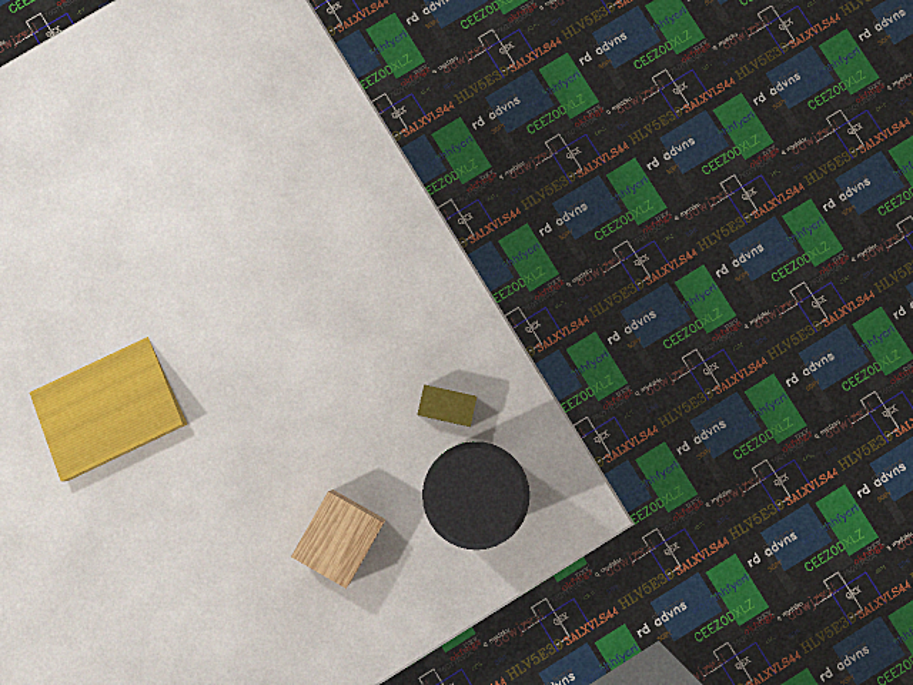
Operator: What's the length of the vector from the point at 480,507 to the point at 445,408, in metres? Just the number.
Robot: 0.120
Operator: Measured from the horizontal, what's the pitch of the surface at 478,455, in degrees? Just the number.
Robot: 2
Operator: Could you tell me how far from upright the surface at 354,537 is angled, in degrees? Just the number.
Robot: 90
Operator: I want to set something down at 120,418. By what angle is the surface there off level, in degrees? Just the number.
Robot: 12
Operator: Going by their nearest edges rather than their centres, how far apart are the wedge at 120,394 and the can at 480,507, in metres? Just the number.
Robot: 0.178
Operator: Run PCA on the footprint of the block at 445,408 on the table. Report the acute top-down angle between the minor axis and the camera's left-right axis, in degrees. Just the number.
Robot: 78
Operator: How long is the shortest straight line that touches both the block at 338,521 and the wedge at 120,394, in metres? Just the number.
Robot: 0.115
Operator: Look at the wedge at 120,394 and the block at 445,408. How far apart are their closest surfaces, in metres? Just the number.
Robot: 0.167
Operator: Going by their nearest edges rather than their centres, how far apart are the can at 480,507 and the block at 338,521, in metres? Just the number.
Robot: 0.034
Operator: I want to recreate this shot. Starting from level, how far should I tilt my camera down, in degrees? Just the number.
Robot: 85
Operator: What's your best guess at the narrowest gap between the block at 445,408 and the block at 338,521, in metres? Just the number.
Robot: 0.076
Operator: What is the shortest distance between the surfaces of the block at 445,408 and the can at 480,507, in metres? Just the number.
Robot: 0.010
